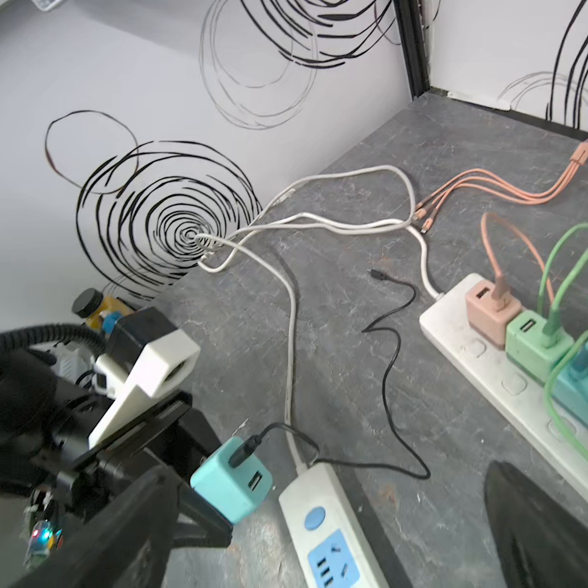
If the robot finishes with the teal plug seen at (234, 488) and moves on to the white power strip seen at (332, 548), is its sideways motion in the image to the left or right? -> right
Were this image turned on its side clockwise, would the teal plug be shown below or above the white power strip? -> above
